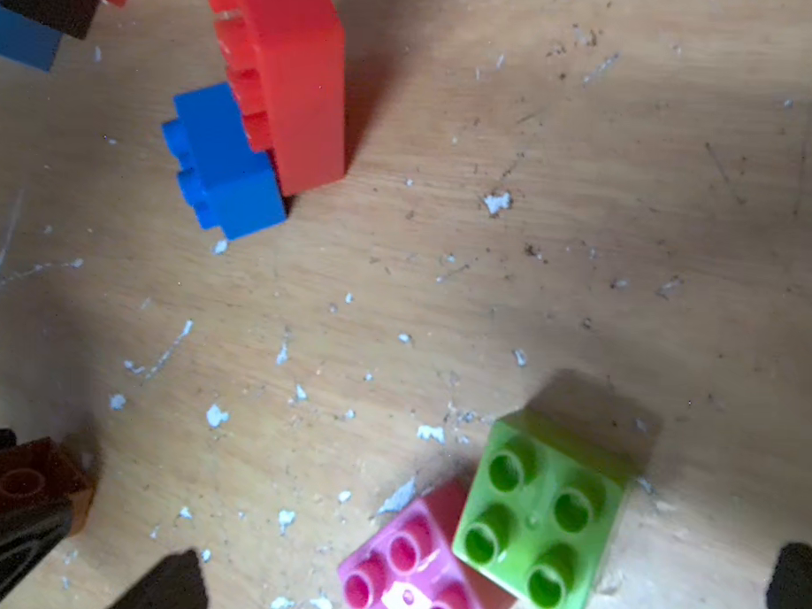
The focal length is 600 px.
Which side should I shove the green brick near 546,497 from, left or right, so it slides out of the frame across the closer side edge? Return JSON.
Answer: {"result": "left"}
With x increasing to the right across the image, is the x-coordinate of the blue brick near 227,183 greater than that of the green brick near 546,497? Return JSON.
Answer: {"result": "no"}
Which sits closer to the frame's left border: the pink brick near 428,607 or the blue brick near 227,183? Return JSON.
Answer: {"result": "the blue brick"}
